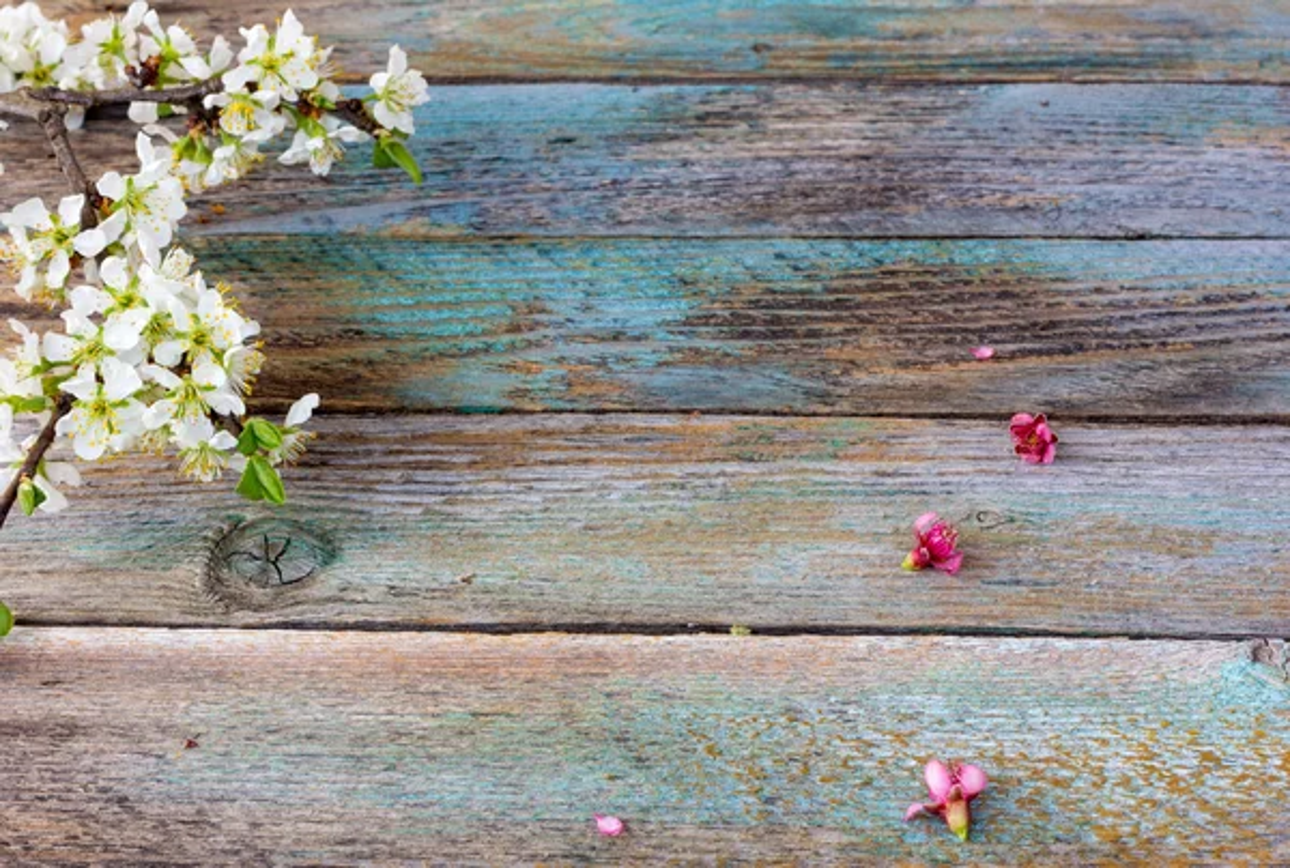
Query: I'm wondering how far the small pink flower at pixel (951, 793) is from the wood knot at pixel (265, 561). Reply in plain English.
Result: ~0.240 m
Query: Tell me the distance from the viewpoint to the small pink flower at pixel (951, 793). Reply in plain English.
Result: Roughly 0.639 m from the viewpoint.
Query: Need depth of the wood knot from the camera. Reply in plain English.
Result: That's 0.694 m.
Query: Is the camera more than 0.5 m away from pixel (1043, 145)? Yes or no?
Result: yes
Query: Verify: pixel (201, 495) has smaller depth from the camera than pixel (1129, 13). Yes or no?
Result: yes
